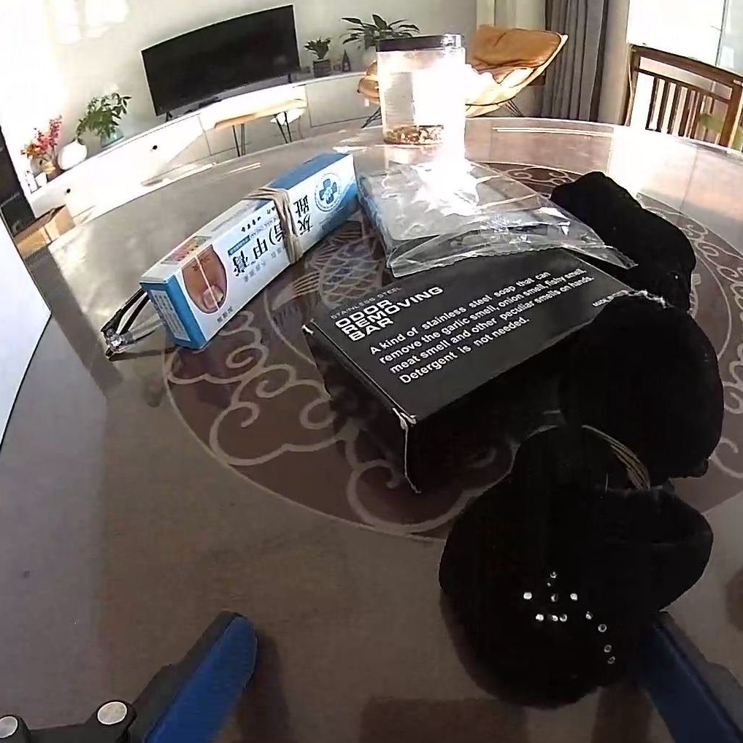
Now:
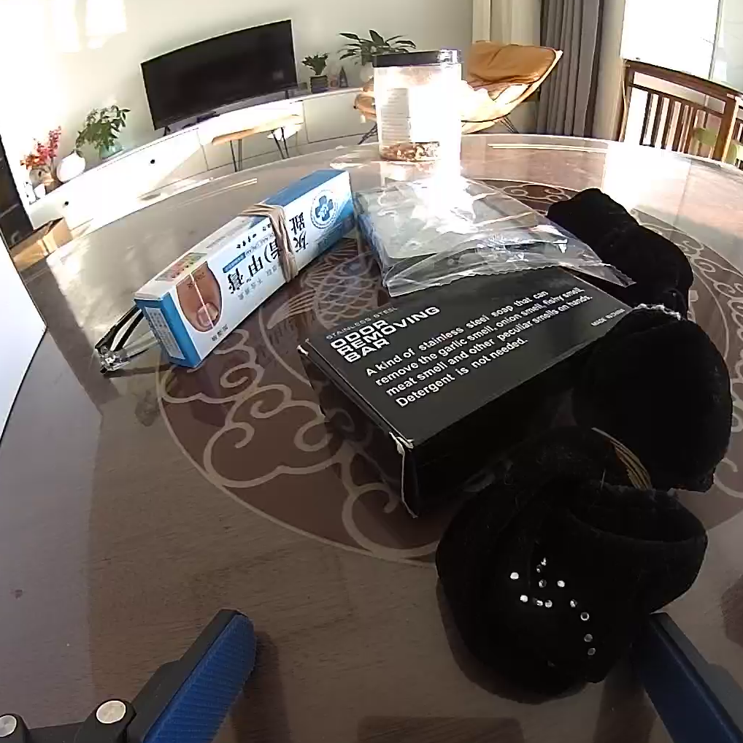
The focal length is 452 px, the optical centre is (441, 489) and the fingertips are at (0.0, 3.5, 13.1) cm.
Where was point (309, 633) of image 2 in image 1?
[313, 613]
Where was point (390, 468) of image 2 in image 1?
[394, 444]
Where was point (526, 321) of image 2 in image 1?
[528, 301]
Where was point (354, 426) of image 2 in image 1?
[358, 404]
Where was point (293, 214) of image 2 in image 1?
[297, 197]
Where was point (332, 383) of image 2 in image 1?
[337, 362]
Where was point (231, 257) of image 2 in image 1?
[235, 240]
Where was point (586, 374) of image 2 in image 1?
[572, 358]
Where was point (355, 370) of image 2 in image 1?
[360, 349]
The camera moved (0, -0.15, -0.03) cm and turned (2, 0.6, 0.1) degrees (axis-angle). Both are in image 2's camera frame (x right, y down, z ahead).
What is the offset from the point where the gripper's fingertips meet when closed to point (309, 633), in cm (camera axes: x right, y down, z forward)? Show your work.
Match in image 1: (313, 613)
Lens distortion: small
Corrected for the turn = (313, 613) rotated by (-2, -0.6, -0.1) degrees = (307, 631)
Disparity in x = 307 - 309 = -2 px, too small to triangulate
Estimated depth ~ 11.5 cm
Right of the camera ~ -3.6 cm
Down from the camera ~ 3.9 cm
From the fingertips = (right, down, depth) - fingertips = (-3.6, 3.9, 11.5) - (0.0, 3.5, 13.1) = (-3.6, 0.4, -1.6) cm
If I closed now, would that point be between the fingertips? maybe
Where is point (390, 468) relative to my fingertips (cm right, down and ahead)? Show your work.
Match in image 1: (394, 444)
Lens distortion: small
Corrected for the turn = (394, 444) rotated by (-2, -0.6, -0.1) degrees = (389, 460)
Disparity in y = 460 - 468 = -8 px, too small to triangulate
Estimated depth ~ 12.1 cm
Right of the camera = (x - centre x) * depth / focal length = (390 - 441) * 12.1 / 452 = -1.4 cm
Down from the camera = (y - centre y) * depth / focal length = (468 - 489) * 12.1 / 452 = -0.6 cm
From the fingertips = (right, down, depth) - fingertips = (-1.4, -0.6, 12.1) - (0.0, 3.5, 13.1) = (-1.4, -4.1, -1.0) cm
If I closed now, would that point be between the fingertips? no
